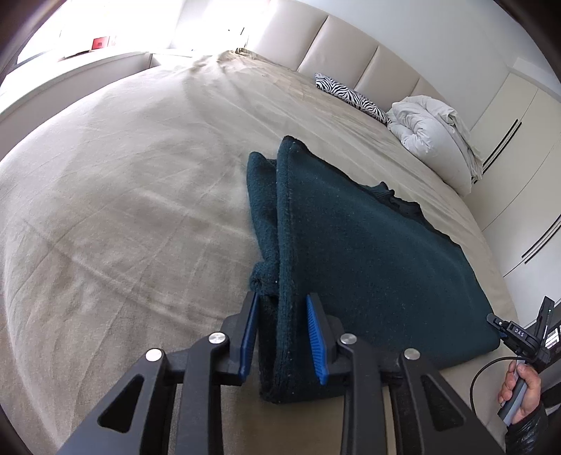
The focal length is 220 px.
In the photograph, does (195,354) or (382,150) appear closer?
(195,354)

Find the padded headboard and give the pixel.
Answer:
(337, 46)

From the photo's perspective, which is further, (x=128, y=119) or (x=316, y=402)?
(x=128, y=119)

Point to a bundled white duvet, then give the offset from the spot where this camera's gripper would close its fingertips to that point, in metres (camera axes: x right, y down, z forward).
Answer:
(427, 130), offset (0.817, -0.652, 0.729)

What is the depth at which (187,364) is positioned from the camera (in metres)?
0.060

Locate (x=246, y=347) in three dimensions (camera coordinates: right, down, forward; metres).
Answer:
(-0.013, 0.040, 0.074)

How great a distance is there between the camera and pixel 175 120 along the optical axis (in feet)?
0.719

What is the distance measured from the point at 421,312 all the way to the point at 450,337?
7.0cm

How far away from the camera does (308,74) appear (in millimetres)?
1235

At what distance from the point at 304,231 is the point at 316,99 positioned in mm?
878

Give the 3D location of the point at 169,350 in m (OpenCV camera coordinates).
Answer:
(-0.056, 0.055, 0.088)

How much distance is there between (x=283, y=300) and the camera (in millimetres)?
119

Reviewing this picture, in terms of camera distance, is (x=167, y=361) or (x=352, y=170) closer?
(x=167, y=361)

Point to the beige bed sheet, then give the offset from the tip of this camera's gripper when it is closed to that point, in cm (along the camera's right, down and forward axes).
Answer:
(122, 175), offset (-13.0, -8.9, 0.6)

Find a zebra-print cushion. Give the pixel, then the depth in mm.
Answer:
(350, 94), 1149 mm

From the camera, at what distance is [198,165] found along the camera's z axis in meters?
0.184

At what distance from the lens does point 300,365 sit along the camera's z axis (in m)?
0.104

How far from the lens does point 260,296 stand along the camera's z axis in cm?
12.5

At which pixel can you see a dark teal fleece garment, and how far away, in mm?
(367, 245), 193 mm

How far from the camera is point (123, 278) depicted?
9.7 centimetres

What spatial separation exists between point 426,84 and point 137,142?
7.005ft

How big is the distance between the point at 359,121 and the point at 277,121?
0.716 metres
